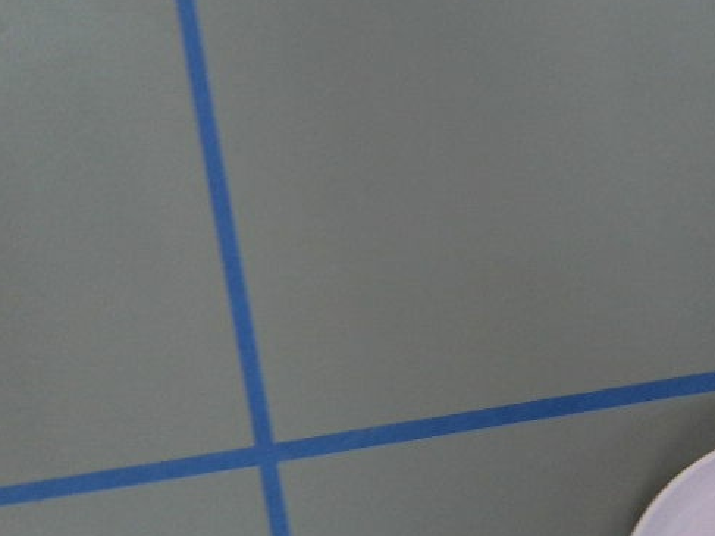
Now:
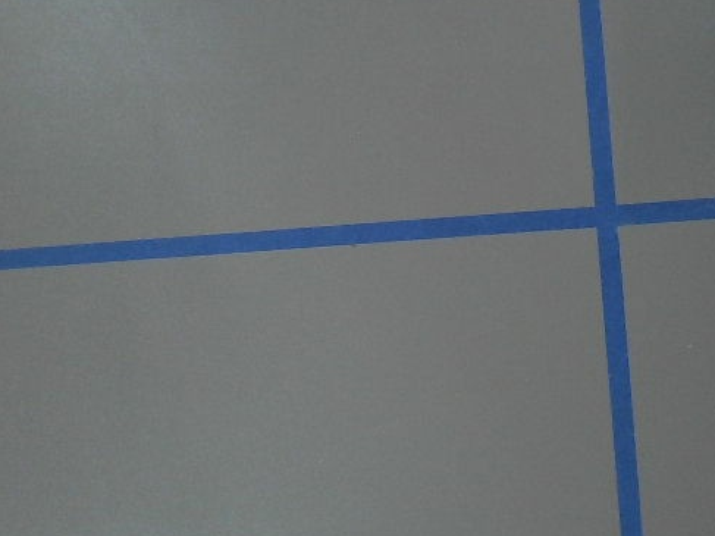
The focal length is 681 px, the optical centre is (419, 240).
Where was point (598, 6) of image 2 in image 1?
[241, 264]
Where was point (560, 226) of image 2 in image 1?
[225, 468]
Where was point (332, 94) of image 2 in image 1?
[5, 364]
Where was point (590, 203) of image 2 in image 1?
[252, 444]
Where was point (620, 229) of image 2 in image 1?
[279, 465]
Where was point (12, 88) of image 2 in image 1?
out of view
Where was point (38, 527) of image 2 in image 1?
out of view
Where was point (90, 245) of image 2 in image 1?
out of view
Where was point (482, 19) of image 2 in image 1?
[137, 284]
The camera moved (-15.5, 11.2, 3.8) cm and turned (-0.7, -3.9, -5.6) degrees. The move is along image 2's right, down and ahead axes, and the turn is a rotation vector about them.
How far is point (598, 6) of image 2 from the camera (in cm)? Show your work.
In image 1: (241, 264)
Lens distortion: small
With the camera's turn undone = (241, 264) rotated by (0.7, 3.9, 5.6) degrees = (289, 240)
Shift in x = 289 - 598 = -309 px
Pixels from centre = 289 - 419 = -130 px
Depth = (focal length × move right - pixels from centre × move ahead) / shift = (681 × (-15.5) - (-130) × 3.8) / (-309) = (-10555.5 - (-494)) / (-309) = -10061.5 / (-309) = 32.6 cm
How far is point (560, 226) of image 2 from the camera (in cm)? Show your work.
In image 1: (225, 468)
Lens distortion: small
With the camera's turn undone = (225, 468) rotated by (0.7, 3.9, 5.6) degrees = (255, 438)
Shift in x = 255 - 560 = -305 px
Pixels from centre = 255 - 419 = -164 px
Depth = (focal length × move right - pixels from centre × move ahead) / shift = (681 × (-15.5) - (-164) × 3.8) / (-305) = (-10555.5 - (-623.2)) / (-305) = -9932.3 / (-305) = 32.6 cm
